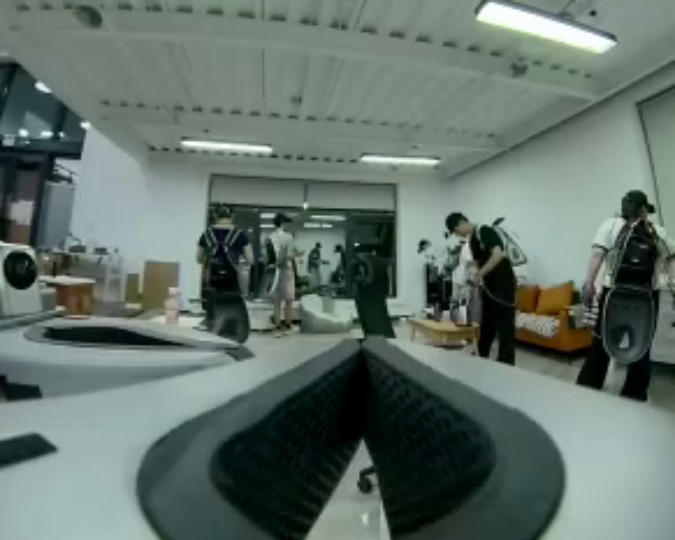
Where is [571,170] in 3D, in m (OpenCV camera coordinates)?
(2.855, -1.078, 3.611)

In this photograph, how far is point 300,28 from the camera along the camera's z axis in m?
2.248

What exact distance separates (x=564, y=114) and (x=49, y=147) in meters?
8.013

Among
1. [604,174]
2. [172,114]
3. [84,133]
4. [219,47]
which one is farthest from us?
[84,133]

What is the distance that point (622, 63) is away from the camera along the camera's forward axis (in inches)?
94.34

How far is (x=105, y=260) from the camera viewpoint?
204.53 inches

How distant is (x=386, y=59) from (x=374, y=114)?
5.479ft

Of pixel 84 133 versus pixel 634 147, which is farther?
pixel 84 133

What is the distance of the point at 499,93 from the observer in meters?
3.314

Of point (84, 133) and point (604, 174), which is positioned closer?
point (604, 174)

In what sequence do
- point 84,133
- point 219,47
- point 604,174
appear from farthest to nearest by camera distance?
point 84,133, point 604,174, point 219,47

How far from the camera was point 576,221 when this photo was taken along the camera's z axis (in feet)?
11.946

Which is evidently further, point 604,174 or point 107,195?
point 107,195

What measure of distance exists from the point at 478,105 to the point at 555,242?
2003 mm

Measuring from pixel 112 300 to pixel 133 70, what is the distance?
375.0cm

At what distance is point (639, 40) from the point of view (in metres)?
2.015

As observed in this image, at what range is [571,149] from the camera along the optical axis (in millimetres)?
3561

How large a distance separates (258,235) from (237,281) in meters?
2.469

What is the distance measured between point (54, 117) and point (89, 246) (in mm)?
2330

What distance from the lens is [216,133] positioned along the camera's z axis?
440.5 cm

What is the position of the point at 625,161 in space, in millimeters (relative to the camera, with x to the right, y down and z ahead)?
(3014, -967, 2866)

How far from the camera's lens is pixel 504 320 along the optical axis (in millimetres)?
3022

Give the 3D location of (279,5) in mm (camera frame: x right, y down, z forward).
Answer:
(-466, -1881, 2056)
